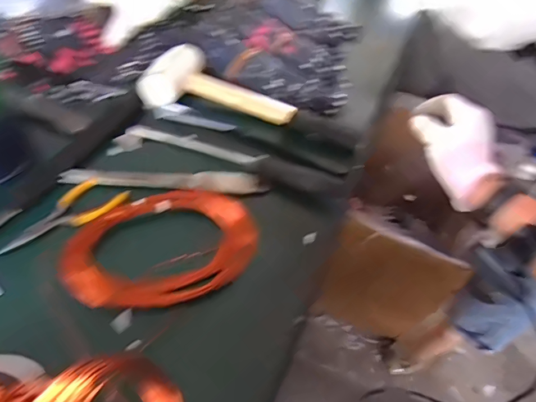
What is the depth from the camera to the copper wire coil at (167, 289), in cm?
40.7
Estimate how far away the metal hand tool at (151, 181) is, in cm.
45.2
